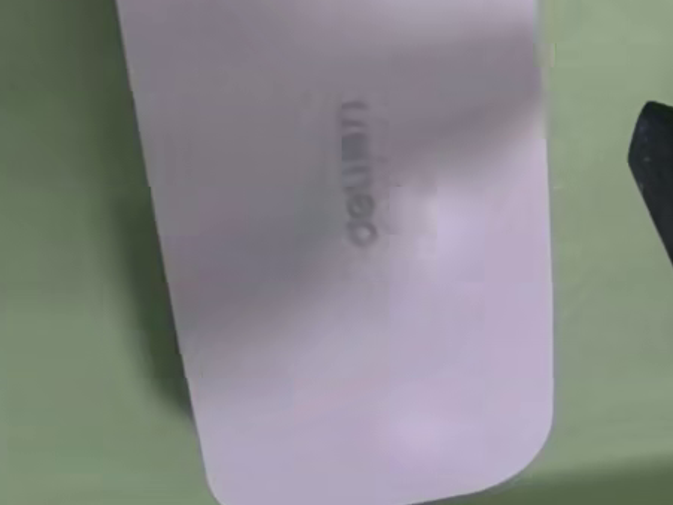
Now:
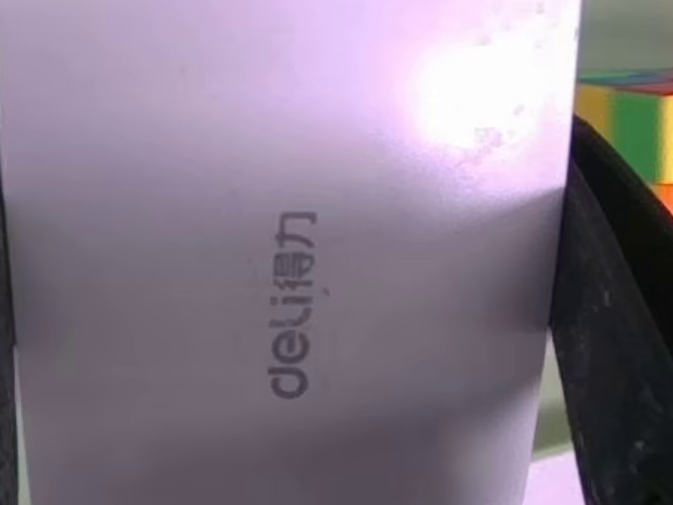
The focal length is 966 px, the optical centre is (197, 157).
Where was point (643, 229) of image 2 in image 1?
on the gripper
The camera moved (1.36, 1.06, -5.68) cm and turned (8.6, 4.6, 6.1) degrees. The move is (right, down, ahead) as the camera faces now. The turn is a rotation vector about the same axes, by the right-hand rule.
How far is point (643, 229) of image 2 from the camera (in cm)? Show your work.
Same point in image 1: it moves with the camera, so can't triangulate
Depth by eye ≈ 10.5 cm
